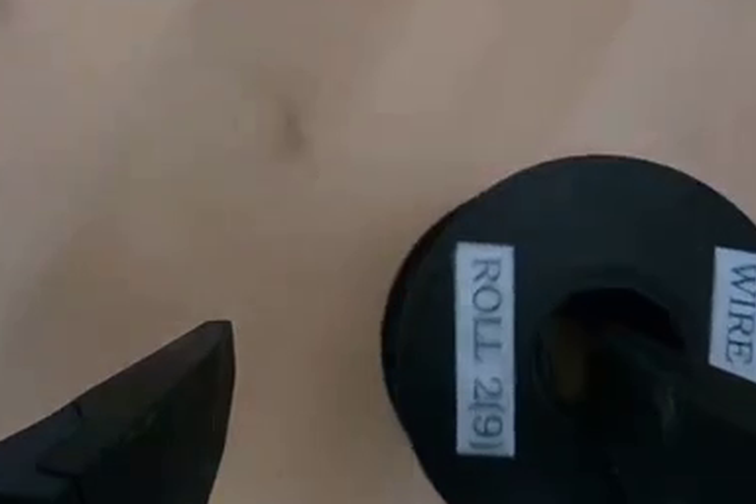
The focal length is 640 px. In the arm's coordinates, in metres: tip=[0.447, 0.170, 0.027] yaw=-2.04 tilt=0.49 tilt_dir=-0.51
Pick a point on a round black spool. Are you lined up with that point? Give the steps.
Round black spool: pixel (587, 235)
Spot straight below the gripper: (413, 350)
Gap right in the picture ≈ 0.024 m
Gap up in the picture ≈ 0.017 m
Picture right, in the arm's axes = (cos(yaw), sin(yaw)) = (cos(-2.04), sin(-2.04)) = (-0.452, -0.892)
Picture up, in the arm's axes = (-sin(yaw), cos(yaw)) = (0.892, -0.452)
Move = gap right × picture right + gap up × picture up = 0.024 × (-0.452, -0.892) + 0.017 × (0.892, -0.452) = (0.004, -0.029) m
Target = tip + move = (0.447, 0.170) + (0.004, -0.029) = (0.451, 0.141) m
Length of the move = √(0.004² + (-0.029)²) = 0.029 m
Lined up (within 0.02 m)? 0.029 ≥ 0.02, so no
